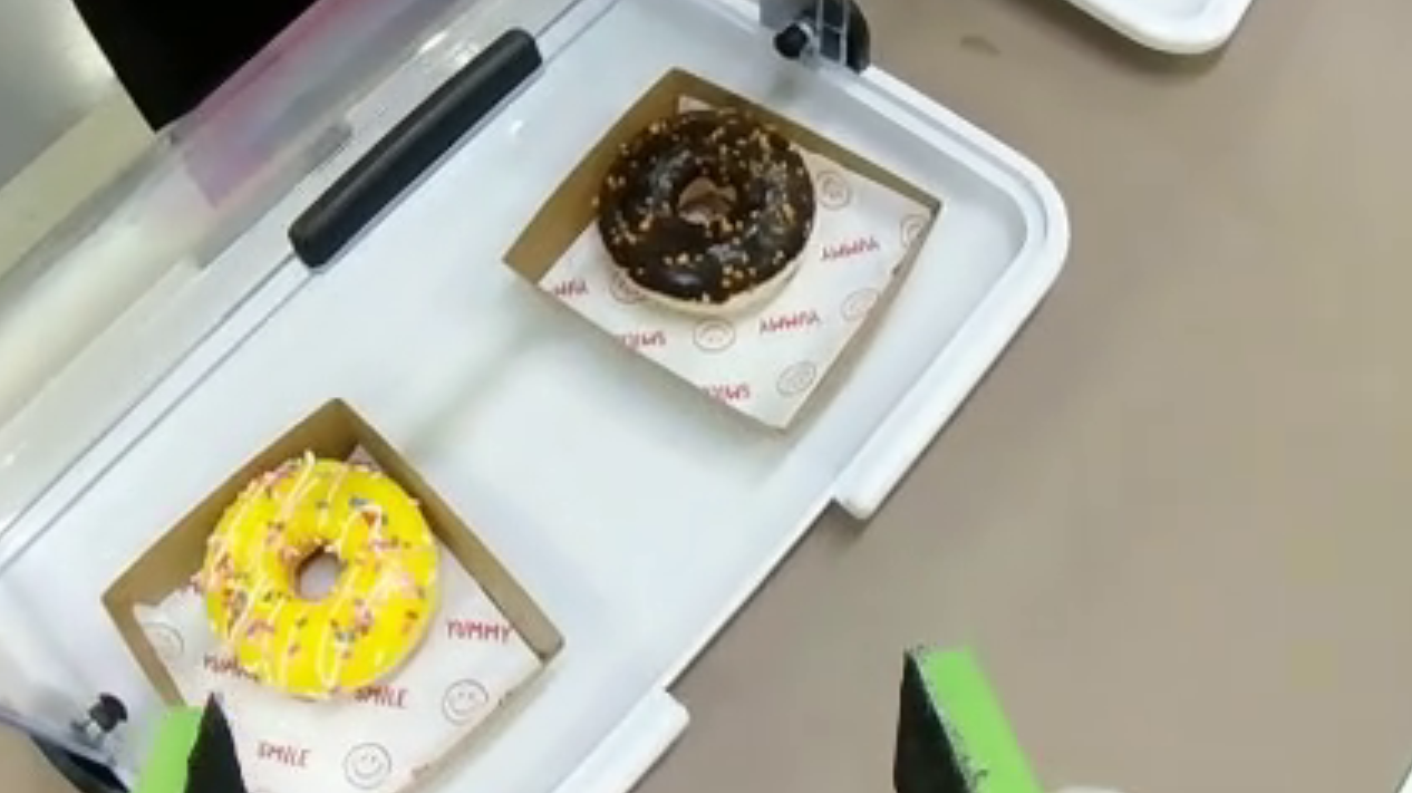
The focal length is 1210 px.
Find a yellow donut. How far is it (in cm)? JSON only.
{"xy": [339, 644], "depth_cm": 43.7}
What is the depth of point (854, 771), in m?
0.425
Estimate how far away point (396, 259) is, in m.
0.553
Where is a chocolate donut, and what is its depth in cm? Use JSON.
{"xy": [711, 202], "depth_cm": 51.9}
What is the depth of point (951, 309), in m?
0.496
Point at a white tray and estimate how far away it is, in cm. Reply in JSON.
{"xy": [637, 503], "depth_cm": 48.1}
